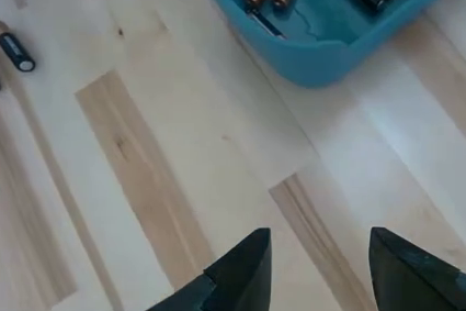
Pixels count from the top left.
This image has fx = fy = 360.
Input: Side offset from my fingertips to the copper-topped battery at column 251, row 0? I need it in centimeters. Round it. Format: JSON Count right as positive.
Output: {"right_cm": -4}
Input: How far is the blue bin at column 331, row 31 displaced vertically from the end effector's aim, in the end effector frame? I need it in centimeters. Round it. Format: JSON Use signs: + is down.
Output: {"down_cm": -7}
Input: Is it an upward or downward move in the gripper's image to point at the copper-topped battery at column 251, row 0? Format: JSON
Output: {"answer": "up"}
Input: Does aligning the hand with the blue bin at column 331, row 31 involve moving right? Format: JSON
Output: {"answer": true}
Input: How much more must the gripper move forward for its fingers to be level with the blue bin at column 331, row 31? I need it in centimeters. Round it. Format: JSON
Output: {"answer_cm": 19}
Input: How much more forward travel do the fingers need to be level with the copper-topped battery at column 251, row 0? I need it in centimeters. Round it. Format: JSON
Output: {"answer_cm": 20}
